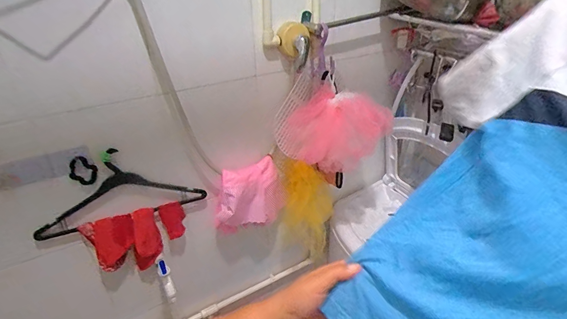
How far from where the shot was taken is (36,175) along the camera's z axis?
2.406ft

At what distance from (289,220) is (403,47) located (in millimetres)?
657

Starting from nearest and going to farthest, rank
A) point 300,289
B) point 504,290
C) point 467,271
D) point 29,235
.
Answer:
point 504,290 → point 467,271 → point 300,289 → point 29,235

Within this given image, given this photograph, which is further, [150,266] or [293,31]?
[150,266]

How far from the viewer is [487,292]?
28.4cm

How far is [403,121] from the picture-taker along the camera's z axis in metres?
1.19

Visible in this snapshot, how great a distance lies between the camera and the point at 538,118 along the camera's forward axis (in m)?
0.27

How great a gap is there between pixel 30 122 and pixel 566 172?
2.867 feet

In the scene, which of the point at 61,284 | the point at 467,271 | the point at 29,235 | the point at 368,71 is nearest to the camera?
the point at 467,271

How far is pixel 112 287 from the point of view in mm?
983

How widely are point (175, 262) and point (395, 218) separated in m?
0.81

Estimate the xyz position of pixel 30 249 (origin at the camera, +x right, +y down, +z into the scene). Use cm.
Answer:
(-59.9, 21.3, 78.5)

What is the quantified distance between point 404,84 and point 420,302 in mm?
903

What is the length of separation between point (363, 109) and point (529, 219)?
24.74 inches

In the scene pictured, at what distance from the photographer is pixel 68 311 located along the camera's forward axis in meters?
0.94

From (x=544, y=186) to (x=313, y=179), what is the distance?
27.98 inches

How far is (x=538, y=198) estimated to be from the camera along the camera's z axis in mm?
267

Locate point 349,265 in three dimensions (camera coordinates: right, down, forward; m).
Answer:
(0.078, 0.126, 0.393)

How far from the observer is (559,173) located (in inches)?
10.05

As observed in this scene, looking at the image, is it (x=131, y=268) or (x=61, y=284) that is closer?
(x=61, y=284)

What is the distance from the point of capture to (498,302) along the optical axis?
0.28m

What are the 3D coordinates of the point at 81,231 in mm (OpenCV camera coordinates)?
(-508, 180, 833)

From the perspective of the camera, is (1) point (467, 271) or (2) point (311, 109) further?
(2) point (311, 109)
